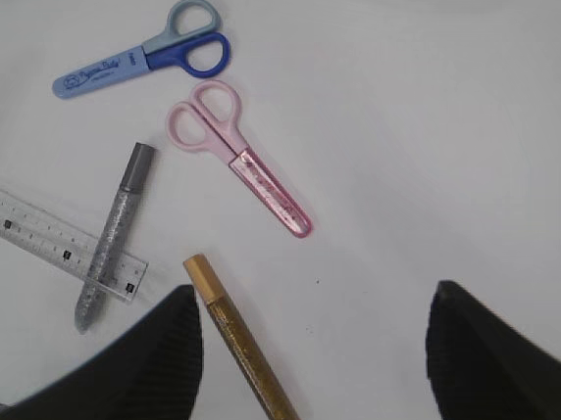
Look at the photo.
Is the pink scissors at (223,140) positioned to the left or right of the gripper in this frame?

left

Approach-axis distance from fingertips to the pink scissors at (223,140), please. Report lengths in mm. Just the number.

207

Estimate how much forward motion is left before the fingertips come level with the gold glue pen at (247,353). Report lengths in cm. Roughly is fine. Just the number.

14

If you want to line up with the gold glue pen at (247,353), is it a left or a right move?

left

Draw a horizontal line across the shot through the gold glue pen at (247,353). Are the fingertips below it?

no

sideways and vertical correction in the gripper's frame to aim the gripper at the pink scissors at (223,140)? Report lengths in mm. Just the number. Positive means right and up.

[-55, -25]

